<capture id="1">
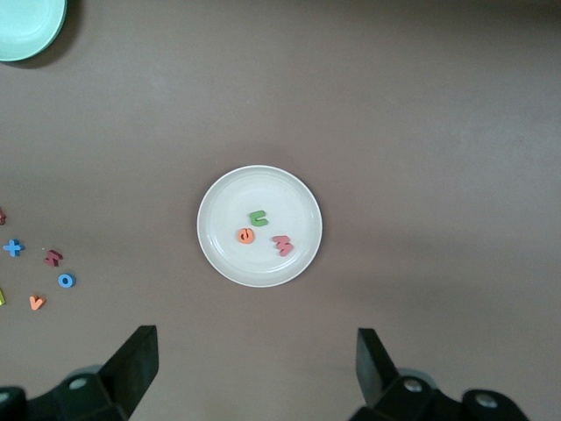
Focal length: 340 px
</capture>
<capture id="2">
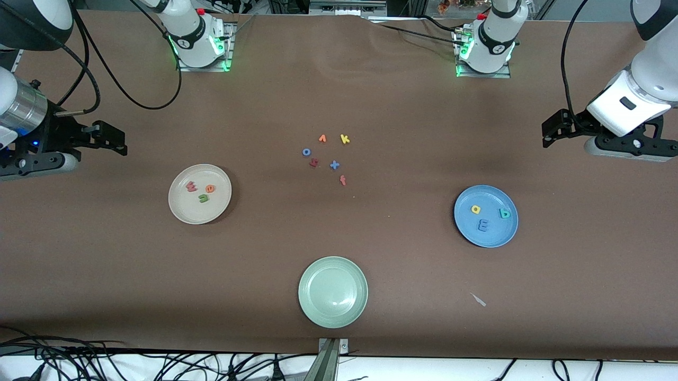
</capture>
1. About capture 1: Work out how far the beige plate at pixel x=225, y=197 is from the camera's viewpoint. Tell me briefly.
Depth: 0.545m.
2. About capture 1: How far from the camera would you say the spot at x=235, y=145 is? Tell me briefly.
Its depth is about 0.542m.
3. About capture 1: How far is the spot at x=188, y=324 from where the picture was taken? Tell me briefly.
It's roughly 0.599m from the lens.
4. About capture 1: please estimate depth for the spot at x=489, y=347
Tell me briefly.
Maybe 0.581m.
